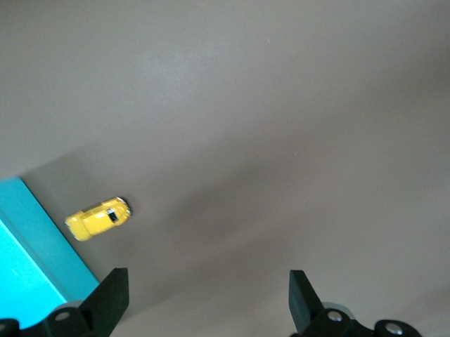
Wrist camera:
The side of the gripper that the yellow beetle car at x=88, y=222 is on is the left.
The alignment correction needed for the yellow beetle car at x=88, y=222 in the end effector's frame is 0.227 m left and 0.051 m down.
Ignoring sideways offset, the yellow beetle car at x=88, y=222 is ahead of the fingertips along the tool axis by 0.294 m.
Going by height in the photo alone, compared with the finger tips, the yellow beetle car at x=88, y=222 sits higher.
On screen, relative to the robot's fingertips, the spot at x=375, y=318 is lower.
